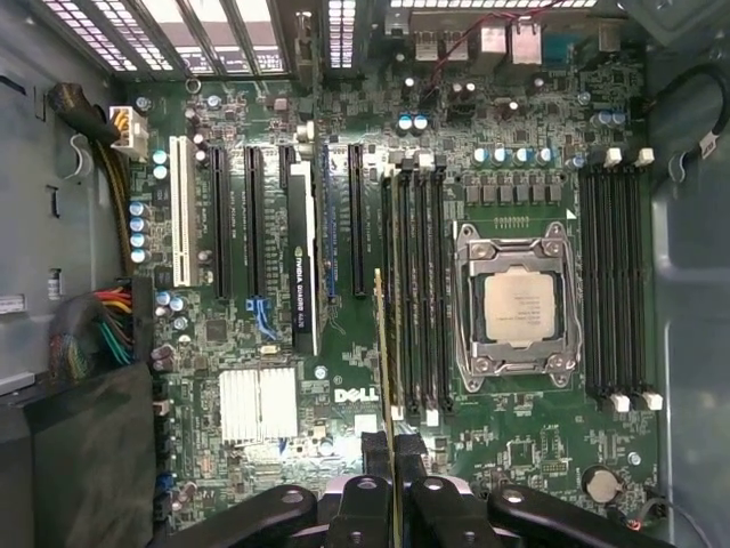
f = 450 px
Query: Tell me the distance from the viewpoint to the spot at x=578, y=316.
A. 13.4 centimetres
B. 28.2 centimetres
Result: B
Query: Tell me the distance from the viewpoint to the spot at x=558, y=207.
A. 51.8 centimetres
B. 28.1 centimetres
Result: B
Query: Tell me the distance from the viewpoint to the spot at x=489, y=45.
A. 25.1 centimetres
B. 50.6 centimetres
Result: A
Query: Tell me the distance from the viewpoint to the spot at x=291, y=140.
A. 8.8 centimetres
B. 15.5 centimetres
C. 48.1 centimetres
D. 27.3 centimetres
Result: D
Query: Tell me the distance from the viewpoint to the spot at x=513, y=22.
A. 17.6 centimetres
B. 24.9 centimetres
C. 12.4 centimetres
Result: B
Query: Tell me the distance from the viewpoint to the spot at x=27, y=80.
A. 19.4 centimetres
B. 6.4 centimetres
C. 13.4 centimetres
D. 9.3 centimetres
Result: A
